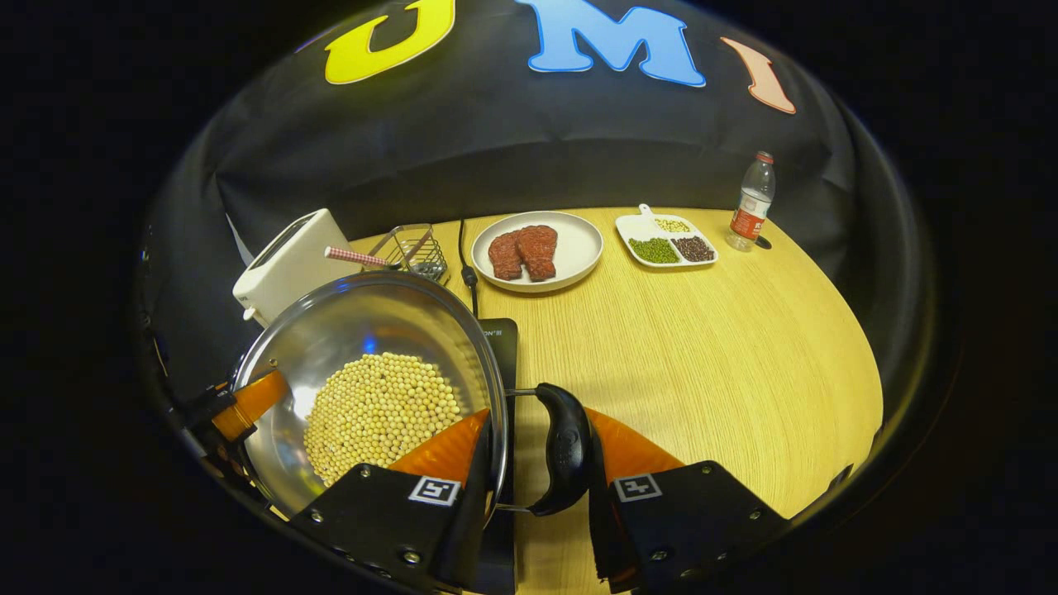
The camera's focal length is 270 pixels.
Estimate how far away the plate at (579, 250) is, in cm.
42.6
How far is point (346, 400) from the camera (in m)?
0.186
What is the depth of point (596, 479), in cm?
7.4
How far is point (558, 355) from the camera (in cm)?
29.7
